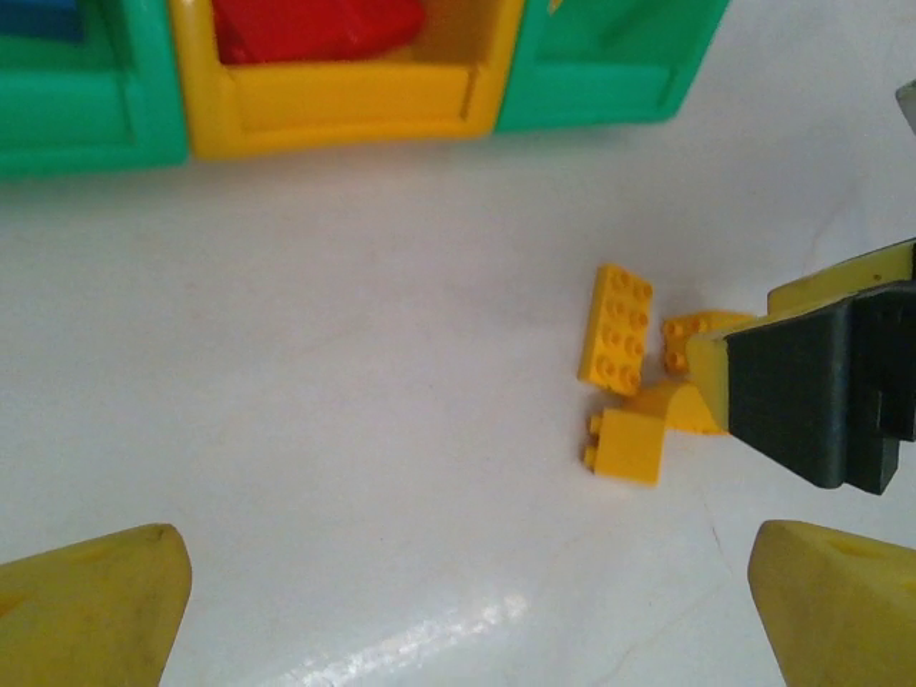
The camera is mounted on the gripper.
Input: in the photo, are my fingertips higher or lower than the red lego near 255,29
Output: Lower.
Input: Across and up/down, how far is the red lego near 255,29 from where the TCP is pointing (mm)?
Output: Left 72 millimetres, then up 86 millimetres.
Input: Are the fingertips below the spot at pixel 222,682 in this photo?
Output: No.
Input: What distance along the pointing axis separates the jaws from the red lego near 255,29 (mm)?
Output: 147 millimetres.
